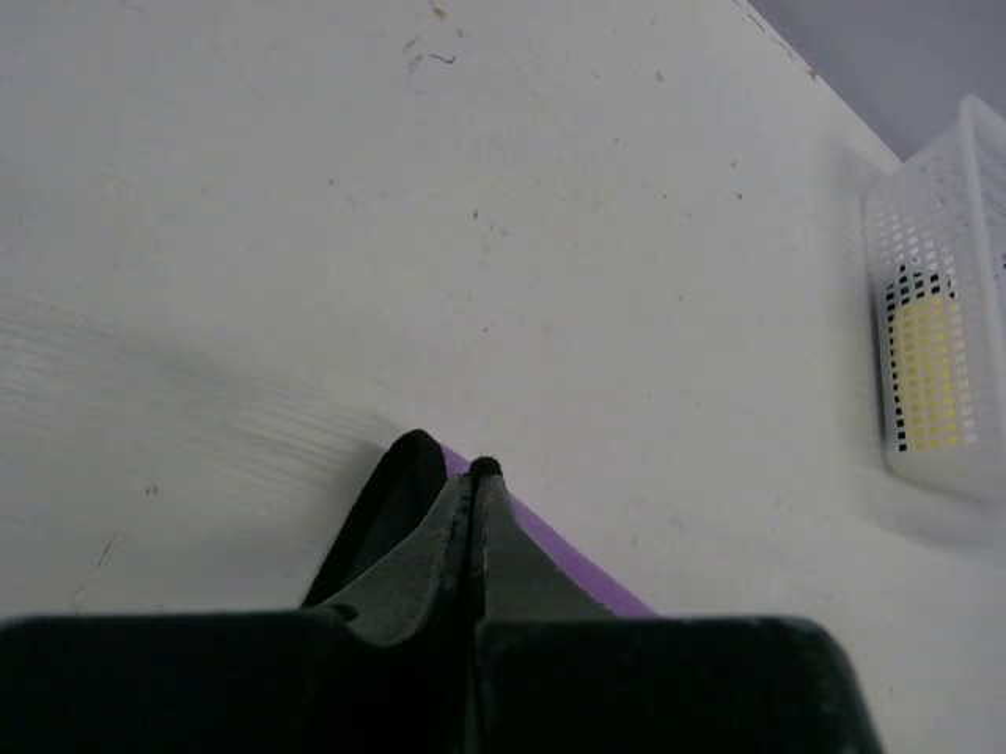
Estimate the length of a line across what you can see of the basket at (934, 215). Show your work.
Actual size ~ 29.4 cm
Opposite edges: (935, 142), (935, 484)
Size in pixels = 484 - 142 = 342 px
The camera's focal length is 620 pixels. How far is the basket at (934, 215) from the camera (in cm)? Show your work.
Distance = focal length * actual size / size in pixels = 620 * 29.4 / 342 = 53.3 cm
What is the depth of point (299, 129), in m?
0.278
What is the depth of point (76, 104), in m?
0.229
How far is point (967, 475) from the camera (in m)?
0.467
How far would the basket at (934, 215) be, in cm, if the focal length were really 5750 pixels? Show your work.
Distance = focal length * actual size / size in pixels = 5750 * 29.4 / 342 = 494.3 cm
